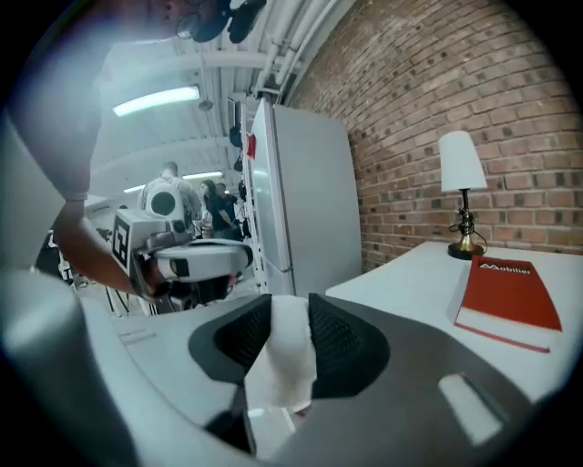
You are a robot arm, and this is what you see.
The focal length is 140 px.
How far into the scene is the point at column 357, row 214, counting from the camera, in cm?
77.9 centimeters
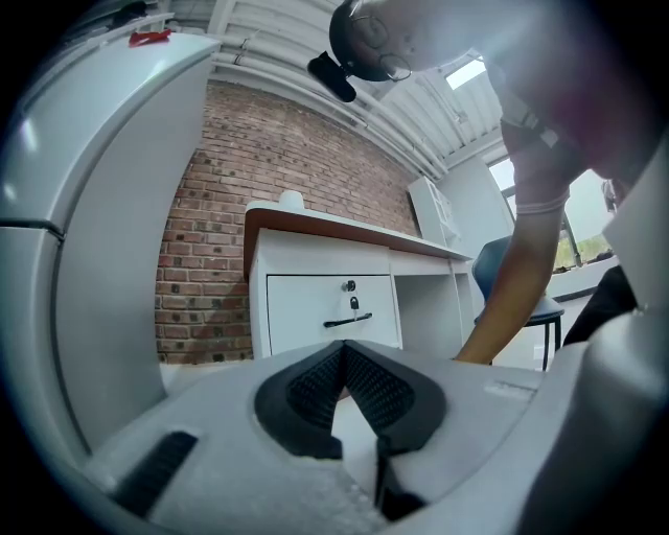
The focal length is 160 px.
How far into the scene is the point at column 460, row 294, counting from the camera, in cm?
85.0 centimeters
